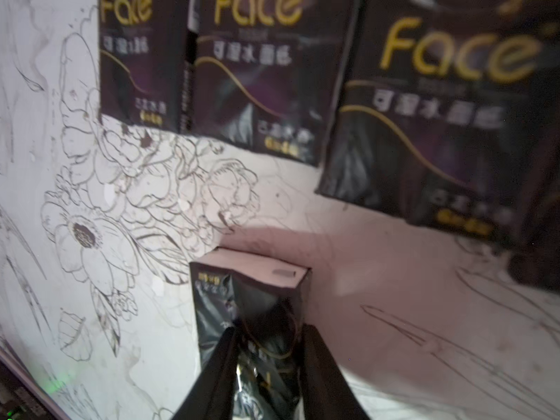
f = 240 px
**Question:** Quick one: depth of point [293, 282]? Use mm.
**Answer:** 85 mm

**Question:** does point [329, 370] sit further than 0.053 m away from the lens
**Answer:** yes

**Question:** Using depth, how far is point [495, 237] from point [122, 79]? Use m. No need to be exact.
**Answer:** 0.12 m

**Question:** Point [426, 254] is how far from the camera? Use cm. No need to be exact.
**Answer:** 8 cm

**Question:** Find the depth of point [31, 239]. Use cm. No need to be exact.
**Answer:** 18 cm

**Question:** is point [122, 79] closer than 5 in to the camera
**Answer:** yes

